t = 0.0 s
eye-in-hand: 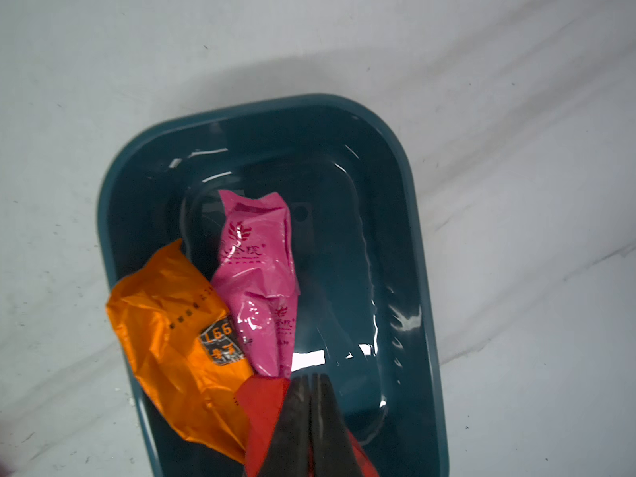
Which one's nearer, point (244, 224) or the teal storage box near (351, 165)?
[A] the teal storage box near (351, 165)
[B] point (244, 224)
[B]

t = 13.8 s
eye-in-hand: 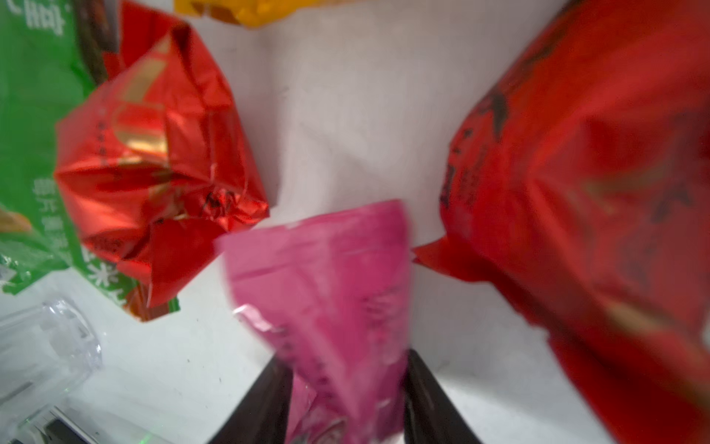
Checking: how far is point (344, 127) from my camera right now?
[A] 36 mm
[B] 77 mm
[B]

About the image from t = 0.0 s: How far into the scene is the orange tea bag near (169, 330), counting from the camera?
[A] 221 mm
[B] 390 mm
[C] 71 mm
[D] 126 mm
[D]

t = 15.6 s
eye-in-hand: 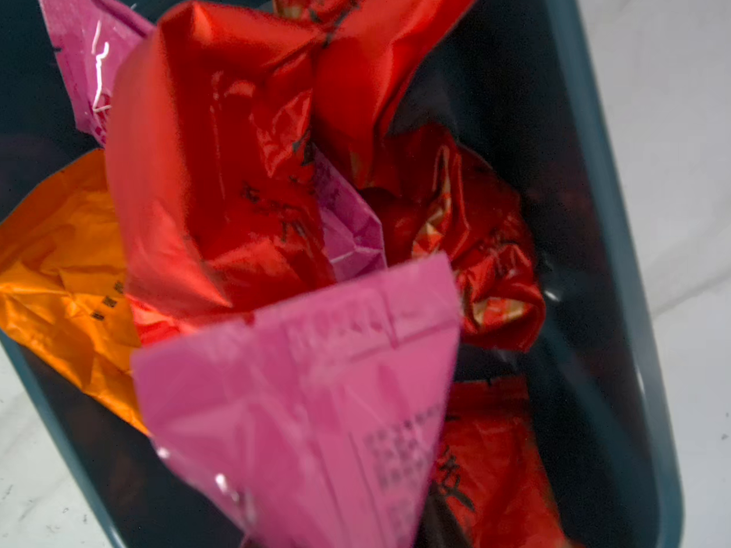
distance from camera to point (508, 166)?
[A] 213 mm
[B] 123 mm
[B]

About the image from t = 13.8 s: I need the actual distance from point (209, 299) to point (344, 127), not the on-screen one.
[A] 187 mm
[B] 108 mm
[B]

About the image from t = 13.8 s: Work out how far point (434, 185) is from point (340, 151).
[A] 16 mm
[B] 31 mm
[B]

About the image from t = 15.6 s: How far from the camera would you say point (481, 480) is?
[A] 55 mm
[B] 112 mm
[B]

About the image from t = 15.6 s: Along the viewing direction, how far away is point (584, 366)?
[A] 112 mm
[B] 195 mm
[A]

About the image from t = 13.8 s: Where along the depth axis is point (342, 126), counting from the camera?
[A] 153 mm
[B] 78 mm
[B]

